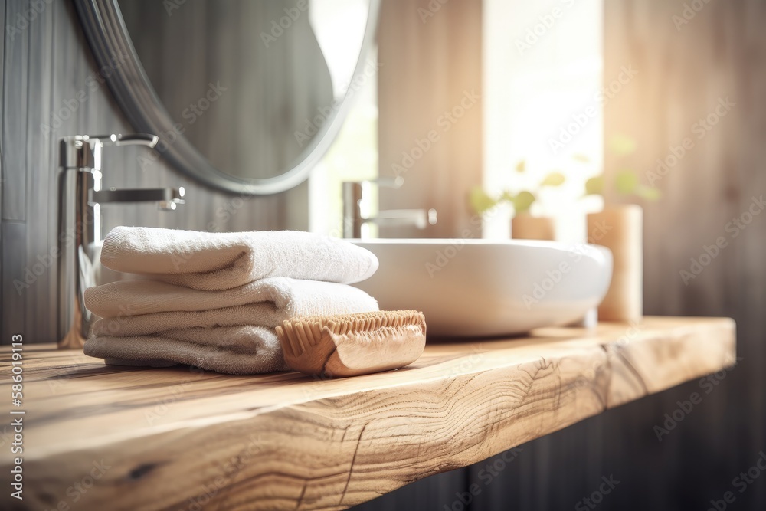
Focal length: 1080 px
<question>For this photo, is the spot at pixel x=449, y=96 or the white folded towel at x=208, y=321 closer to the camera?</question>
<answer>white folded towel at x=208, y=321</answer>
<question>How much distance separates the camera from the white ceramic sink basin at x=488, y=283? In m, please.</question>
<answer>1.340</answer>
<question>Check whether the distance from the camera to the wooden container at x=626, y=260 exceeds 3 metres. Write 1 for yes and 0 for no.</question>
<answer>0</answer>
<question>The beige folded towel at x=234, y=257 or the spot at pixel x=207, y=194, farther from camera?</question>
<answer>spot at pixel x=207, y=194</answer>
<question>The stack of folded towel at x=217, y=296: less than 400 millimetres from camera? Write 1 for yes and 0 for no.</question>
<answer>0</answer>
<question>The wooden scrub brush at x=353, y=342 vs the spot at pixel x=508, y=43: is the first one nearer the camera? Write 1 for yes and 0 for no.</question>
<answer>1</answer>
